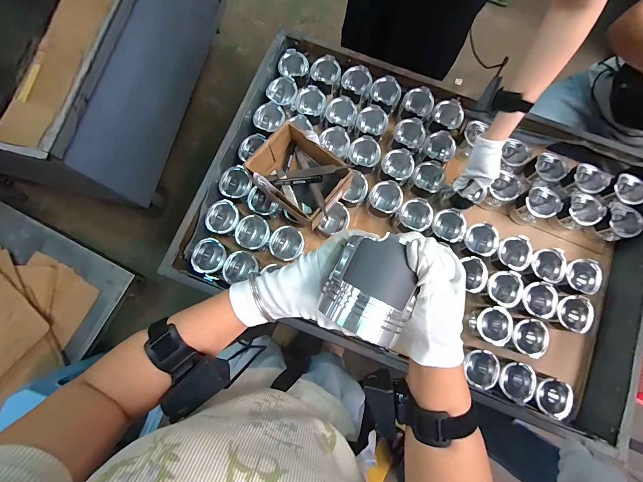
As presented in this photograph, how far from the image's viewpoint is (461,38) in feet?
2.73

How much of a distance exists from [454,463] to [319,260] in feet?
0.80

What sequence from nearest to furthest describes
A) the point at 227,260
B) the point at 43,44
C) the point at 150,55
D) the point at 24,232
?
the point at 227,260
the point at 150,55
the point at 24,232
the point at 43,44

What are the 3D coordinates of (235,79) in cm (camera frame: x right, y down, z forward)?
(-45.3, -85.0, 160.7)

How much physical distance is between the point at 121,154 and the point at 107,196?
1.622 ft

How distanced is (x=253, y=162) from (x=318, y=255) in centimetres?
43.2

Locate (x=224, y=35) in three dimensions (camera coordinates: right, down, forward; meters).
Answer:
(-0.542, -1.148, 1.703)

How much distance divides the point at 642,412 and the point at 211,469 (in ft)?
7.29

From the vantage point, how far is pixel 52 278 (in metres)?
1.15

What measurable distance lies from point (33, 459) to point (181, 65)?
4.400 ft

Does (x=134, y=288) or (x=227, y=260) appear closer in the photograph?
(x=227, y=260)

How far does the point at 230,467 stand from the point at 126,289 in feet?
3.75

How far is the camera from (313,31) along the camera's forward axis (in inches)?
63.61

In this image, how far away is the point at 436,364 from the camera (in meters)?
0.28

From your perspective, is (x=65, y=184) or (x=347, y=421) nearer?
(x=347, y=421)

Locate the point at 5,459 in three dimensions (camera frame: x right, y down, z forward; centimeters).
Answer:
(-22.3, 15.4, 21.6)

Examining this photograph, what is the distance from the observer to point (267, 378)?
46.3 centimetres

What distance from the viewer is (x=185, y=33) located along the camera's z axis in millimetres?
1176

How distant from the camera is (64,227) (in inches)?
53.34

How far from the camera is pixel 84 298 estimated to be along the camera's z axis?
1.14m

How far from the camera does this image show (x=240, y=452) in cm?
25.5

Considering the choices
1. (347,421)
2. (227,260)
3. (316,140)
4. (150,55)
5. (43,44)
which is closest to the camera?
(347,421)

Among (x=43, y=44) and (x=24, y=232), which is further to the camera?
(x=43, y=44)
